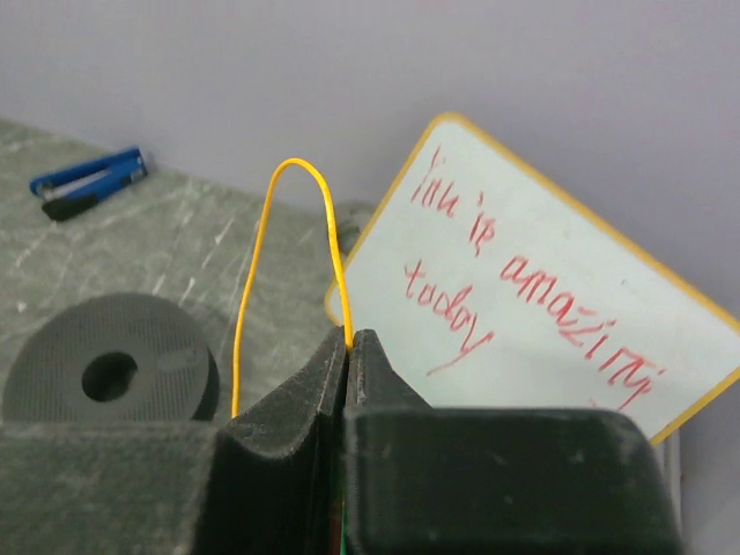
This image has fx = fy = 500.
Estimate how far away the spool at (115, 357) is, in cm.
51.0
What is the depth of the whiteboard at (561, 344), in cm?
47.3
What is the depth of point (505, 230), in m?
0.48
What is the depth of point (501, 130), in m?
0.54
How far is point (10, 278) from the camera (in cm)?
64.0
